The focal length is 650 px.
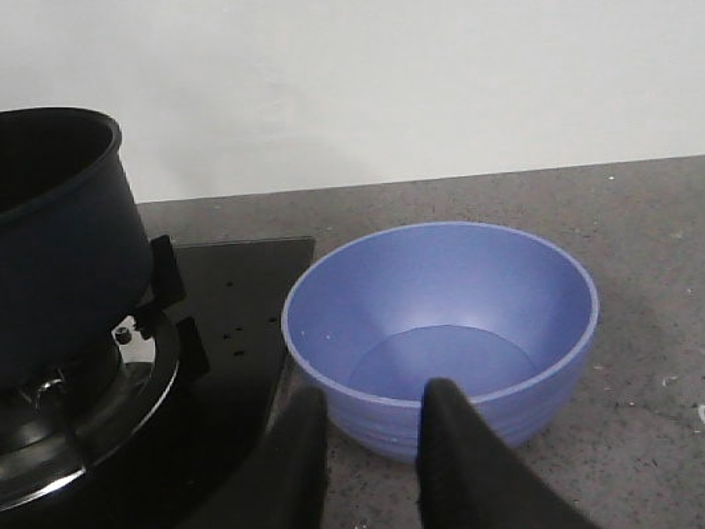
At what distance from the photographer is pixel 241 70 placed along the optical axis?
21.86 inches

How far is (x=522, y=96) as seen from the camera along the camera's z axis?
560mm

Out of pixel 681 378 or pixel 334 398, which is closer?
pixel 334 398

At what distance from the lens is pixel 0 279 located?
283 millimetres

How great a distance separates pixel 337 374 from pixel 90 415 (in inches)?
5.27

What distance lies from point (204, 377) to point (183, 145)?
277 millimetres

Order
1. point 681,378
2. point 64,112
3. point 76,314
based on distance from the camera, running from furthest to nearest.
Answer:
point 64,112 > point 681,378 > point 76,314

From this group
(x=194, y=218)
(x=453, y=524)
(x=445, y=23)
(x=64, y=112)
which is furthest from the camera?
(x=194, y=218)

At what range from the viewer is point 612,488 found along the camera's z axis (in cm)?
29.1

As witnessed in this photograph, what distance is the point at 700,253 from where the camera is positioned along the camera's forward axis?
0.437 meters

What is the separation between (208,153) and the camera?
1.961 feet

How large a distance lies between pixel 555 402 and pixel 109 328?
0.221 metres

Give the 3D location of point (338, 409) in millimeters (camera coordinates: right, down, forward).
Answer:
(-6, 61, 278)

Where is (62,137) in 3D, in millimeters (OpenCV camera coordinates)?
(-171, -75, 392)

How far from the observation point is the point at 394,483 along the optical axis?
1.024ft

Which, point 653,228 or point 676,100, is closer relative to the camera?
point 653,228

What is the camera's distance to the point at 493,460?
86 mm

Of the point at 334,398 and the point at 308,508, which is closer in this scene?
the point at 308,508

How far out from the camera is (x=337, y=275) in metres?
0.369

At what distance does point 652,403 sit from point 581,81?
31.6 centimetres

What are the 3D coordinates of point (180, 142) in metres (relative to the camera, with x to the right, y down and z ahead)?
(-0.155, -0.110, 0.593)

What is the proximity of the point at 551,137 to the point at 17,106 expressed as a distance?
1.549 feet

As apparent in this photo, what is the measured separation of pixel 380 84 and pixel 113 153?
0.295m
